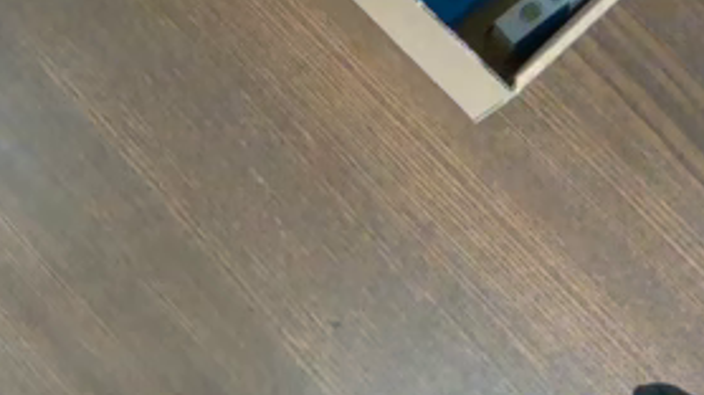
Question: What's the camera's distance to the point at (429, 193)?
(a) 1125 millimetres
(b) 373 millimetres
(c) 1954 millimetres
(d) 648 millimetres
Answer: b

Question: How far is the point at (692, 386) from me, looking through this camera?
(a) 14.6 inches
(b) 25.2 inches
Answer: a

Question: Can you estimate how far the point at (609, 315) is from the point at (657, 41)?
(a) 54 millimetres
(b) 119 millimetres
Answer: b

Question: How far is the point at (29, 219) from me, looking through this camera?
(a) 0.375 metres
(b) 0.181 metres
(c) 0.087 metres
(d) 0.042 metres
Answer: a

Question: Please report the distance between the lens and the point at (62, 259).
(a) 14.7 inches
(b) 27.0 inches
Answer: a

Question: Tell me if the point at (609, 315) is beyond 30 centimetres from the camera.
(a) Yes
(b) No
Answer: a

